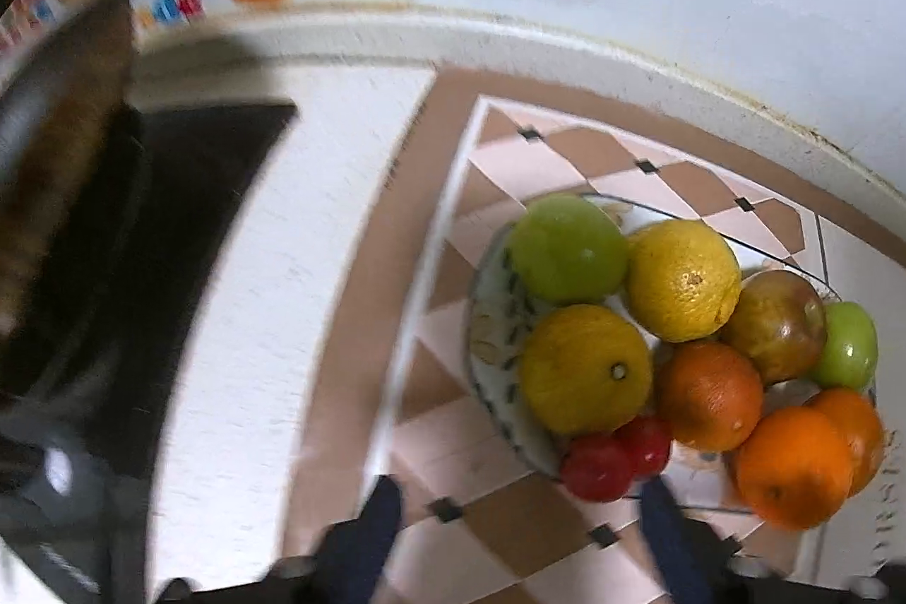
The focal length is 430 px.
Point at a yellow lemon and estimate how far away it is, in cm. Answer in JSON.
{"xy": [585, 367], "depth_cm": 16.7}
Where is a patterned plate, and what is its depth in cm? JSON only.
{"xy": [493, 310], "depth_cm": 21.1}
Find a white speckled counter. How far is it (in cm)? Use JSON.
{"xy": [288, 282], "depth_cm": 22.3}
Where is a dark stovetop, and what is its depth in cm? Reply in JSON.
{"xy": [183, 224], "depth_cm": 21.6}
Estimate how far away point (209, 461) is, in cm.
19.4
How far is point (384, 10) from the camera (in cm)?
23.1
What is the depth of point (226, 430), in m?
0.199
